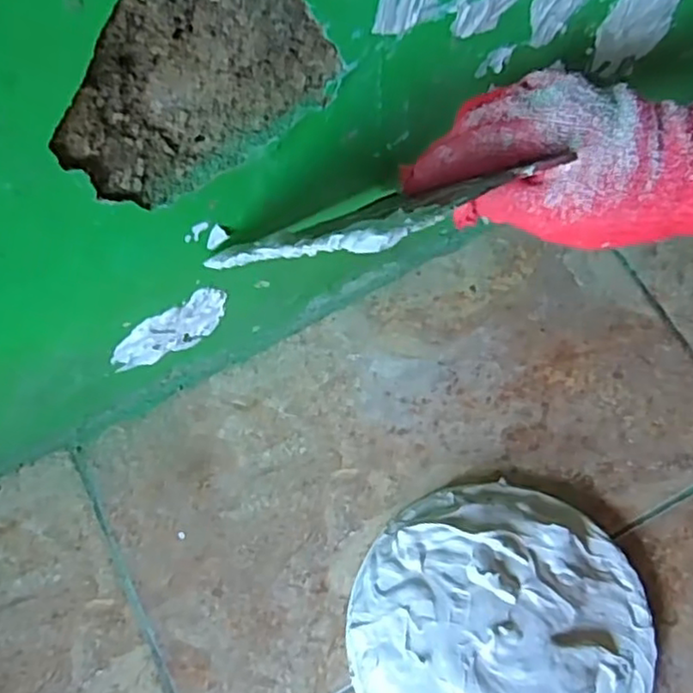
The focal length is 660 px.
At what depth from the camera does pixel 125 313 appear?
14.80 inches

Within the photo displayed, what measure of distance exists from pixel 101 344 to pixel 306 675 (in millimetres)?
229

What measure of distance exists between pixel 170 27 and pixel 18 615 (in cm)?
34.5

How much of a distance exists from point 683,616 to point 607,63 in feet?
1.107

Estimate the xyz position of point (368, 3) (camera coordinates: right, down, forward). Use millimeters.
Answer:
(9, -140, 281)

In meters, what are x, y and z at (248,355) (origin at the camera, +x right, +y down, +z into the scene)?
(-0.068, 0.008, 0.464)

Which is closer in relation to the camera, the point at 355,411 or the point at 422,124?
the point at 422,124

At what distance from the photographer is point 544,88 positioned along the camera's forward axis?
1.026ft

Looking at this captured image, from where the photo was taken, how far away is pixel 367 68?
31.2 centimetres

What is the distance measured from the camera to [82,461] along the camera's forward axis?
17.16 inches

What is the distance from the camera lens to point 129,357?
0.406 metres

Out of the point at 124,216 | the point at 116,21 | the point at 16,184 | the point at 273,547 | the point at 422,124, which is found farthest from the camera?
the point at 273,547

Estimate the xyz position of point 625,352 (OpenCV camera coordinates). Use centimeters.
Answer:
(19.3, 0.5, 45.4)

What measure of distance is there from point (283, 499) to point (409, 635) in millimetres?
117

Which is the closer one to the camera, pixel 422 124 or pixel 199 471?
pixel 422 124

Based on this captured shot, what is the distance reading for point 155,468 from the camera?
433mm

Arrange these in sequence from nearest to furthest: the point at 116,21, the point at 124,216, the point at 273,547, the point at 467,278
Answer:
the point at 116,21 → the point at 124,216 → the point at 273,547 → the point at 467,278

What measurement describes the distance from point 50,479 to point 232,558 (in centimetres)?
13.2

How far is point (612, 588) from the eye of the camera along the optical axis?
14.96 inches

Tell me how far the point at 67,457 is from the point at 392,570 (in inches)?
8.91

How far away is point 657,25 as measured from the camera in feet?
1.300

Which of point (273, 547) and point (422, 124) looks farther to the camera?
point (273, 547)

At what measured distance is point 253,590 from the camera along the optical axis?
403 millimetres
